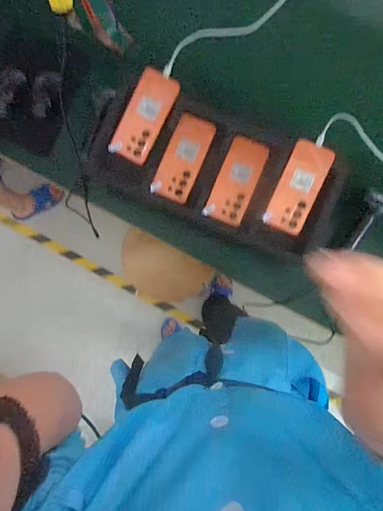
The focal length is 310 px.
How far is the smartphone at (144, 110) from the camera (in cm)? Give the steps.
Opposite edges: (164, 75), (124, 158)
True span across the view ≈ 18.0 cm
Span in pixels = √((164 − 124)² + (158 − 75)²) = 92 px
Distance from the camera = focal length × true span ÷ span in pixels = 310 × 18.0 ÷ 92 = 60.7 cm
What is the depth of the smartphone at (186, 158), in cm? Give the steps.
Opposite edges: (200, 118), (166, 198)
True span across the view ≈ 17.4 cm
Span in pixels = √((200 − 166)² + (198 − 118)²) = 87 px
Distance from the camera = focal length × true span ÷ span in pixels = 310 × 17.4 ÷ 87 = 62.0 cm
